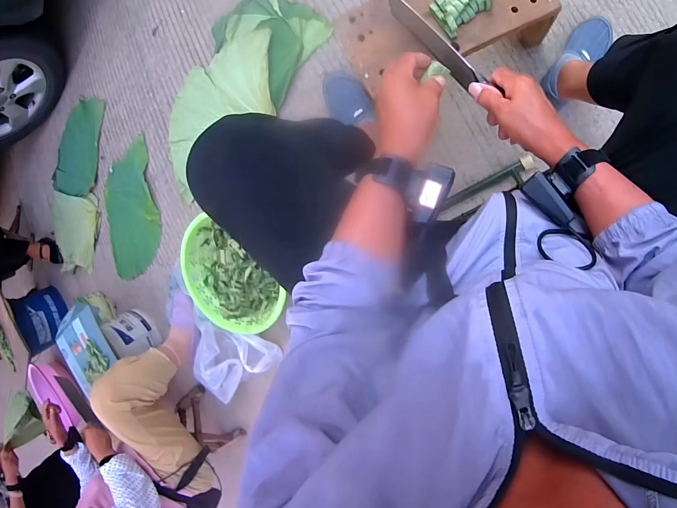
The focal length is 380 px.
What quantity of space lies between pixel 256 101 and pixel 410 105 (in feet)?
1.863

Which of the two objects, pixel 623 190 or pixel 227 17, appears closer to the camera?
pixel 623 190

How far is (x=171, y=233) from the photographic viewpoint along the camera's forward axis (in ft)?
3.587

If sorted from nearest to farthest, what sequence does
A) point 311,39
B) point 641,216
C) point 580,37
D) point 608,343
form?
point 608,343 → point 641,216 → point 580,37 → point 311,39

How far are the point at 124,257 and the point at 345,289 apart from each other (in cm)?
109.8

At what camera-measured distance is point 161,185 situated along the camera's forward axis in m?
1.059

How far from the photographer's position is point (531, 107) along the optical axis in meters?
0.361

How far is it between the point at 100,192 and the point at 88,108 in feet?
1.031

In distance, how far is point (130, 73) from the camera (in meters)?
0.988

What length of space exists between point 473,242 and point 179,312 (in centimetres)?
96.9

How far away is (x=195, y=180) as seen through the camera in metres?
0.435

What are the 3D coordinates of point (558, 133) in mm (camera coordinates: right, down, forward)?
(243, -135, 357)

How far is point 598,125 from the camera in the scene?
0.640 meters

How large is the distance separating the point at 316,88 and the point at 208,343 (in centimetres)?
73.5

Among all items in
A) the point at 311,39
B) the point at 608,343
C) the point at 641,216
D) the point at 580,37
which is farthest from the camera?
the point at 311,39

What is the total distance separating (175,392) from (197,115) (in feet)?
3.061

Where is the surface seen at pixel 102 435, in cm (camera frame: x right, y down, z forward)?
(-69.3, 51.3, 83.0)

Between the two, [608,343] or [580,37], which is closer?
[608,343]

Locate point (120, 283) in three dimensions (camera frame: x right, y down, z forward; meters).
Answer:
(-0.799, 0.116, 1.210)

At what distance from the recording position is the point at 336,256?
0.377m

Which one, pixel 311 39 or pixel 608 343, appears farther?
pixel 311 39

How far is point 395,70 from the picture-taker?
15.82 inches

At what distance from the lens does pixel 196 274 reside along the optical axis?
100.4cm
